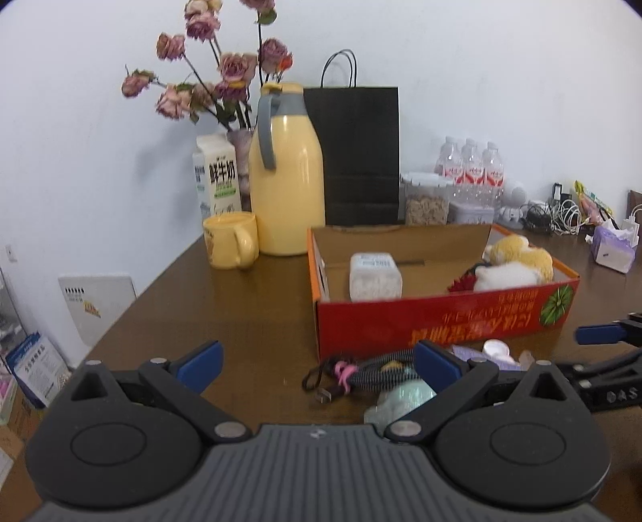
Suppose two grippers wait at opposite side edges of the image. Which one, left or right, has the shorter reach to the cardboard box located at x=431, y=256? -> right
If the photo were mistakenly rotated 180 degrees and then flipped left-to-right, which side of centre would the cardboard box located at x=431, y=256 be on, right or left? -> right
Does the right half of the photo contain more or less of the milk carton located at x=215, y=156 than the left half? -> less
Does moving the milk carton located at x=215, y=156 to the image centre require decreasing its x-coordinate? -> no
